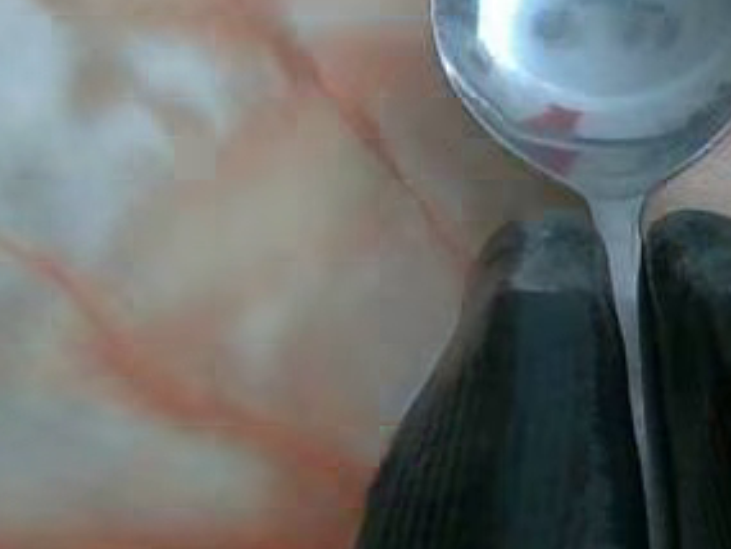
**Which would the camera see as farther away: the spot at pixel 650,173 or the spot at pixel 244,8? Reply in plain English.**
That's the spot at pixel 244,8.

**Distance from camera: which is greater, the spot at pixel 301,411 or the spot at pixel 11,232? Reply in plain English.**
I think the spot at pixel 11,232.

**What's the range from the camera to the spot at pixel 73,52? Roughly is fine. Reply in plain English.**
Depth: 17 cm.

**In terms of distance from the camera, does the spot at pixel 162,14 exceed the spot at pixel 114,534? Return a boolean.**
True

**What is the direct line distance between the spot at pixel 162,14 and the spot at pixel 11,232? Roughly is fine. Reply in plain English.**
Looks like 5 cm.

